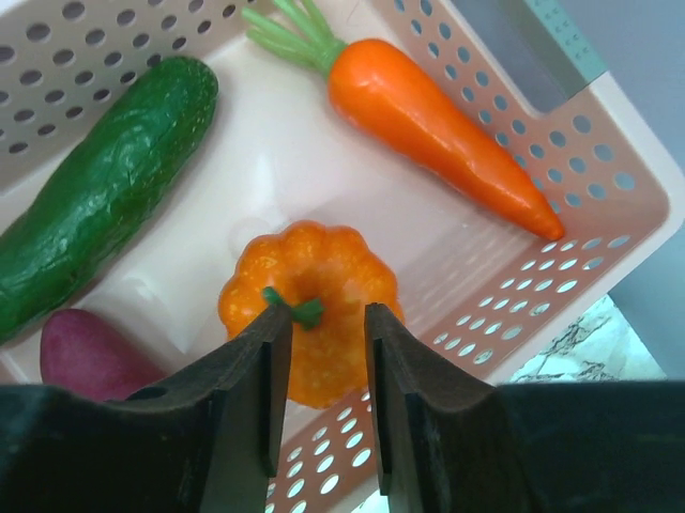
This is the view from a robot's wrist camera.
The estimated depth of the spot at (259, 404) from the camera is 4 inches.
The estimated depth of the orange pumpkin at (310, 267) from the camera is 6 inches.
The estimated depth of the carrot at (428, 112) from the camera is 8 inches.
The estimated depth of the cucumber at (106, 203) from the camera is 7 inches.
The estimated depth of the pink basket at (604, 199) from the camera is 7 inches.
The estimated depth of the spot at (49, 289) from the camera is 7 inches.
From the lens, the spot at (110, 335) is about 7 inches away.
